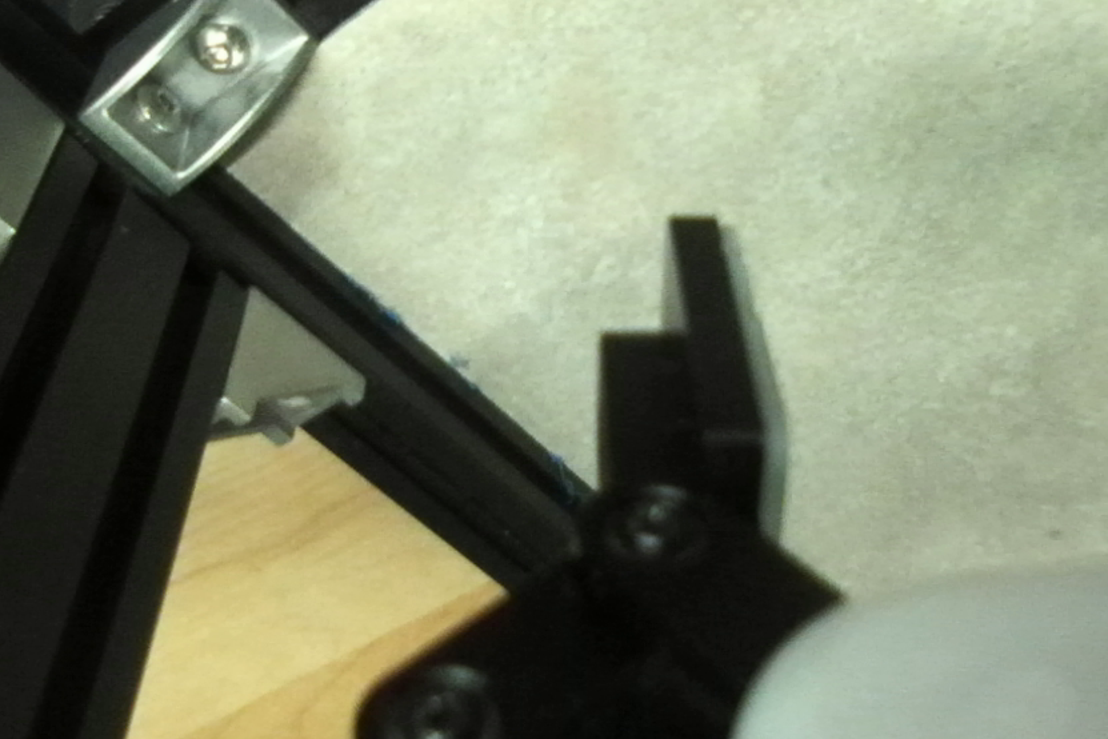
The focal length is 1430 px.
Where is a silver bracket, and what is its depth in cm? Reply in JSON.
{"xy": [199, 74], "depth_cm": 22.6}
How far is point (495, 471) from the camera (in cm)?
27.2
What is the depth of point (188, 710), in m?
0.346
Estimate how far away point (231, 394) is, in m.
0.221
